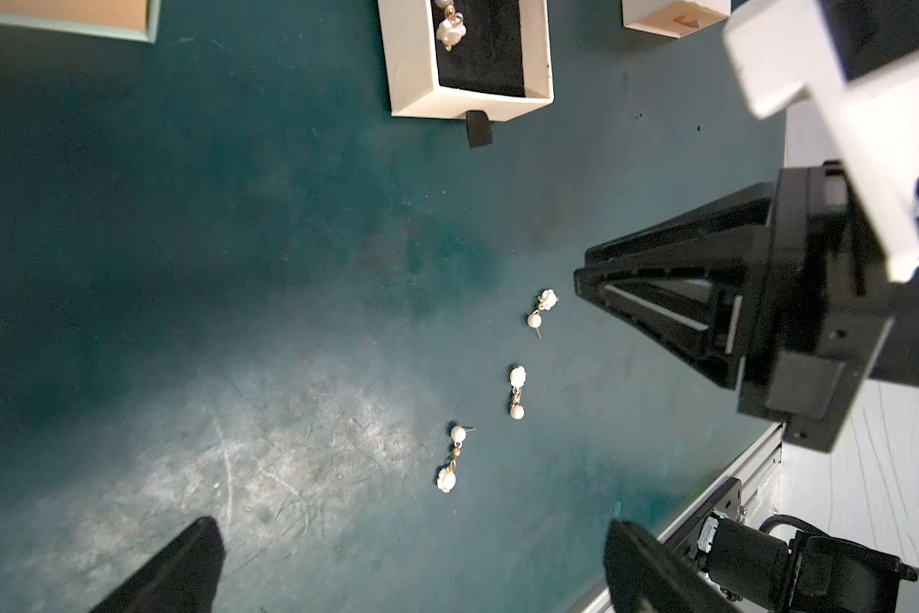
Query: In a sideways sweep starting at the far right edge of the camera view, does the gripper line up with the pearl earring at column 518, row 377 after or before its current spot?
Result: before
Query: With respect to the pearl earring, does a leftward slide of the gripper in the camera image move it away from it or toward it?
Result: away from it
